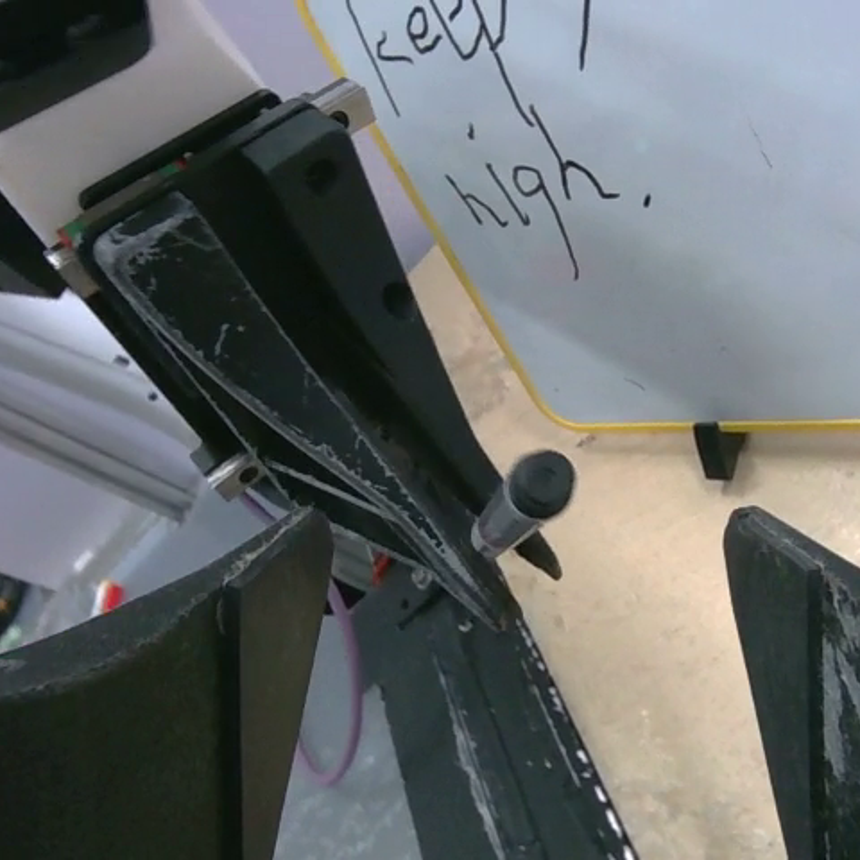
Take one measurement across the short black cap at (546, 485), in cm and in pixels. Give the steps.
Real span ≈ 1.0 cm
Edges: (507, 485), (574, 485)
Span in pixels = 574 − 507 = 67 px
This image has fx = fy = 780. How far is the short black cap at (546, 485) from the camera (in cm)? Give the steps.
Distance = focal length × real span / span in pixels = 780 × 1.0 / 67 = 11.6 cm
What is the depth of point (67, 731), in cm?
6.5
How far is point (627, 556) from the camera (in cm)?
42.5
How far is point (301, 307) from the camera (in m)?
0.177
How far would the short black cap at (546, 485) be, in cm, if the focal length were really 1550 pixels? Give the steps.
Distance = focal length × real span / span in pixels = 1550 × 1.0 / 67 = 23.1 cm
